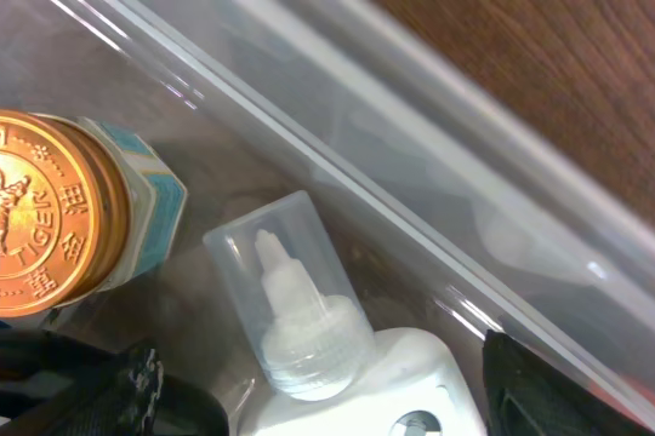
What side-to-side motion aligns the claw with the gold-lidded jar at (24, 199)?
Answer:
5.5 centimeters left, roughly.
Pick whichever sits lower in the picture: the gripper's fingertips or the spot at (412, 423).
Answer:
The spot at (412, 423) is lower in the picture.
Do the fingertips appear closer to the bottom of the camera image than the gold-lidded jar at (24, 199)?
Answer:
Yes.
